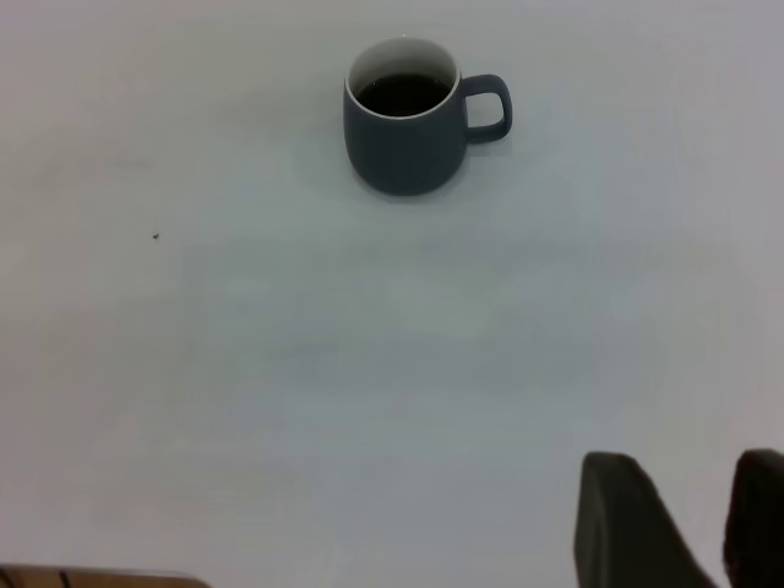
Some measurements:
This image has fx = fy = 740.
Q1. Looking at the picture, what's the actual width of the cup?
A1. 10.5 centimeters

